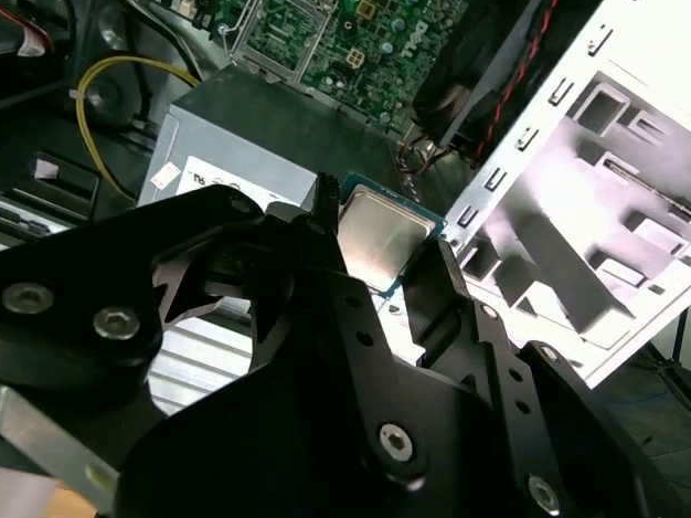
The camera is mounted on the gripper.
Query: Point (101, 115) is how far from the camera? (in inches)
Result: 13.6 inches from the camera.
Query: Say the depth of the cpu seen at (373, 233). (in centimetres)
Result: Close to 15.0 centimetres.
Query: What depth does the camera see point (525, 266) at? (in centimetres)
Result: The camera is 40.5 centimetres from point (525, 266).
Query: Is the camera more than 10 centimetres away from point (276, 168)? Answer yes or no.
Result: yes
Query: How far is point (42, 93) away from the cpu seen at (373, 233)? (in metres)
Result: Close to 0.293 metres.
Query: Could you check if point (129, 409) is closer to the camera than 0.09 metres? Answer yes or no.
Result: yes
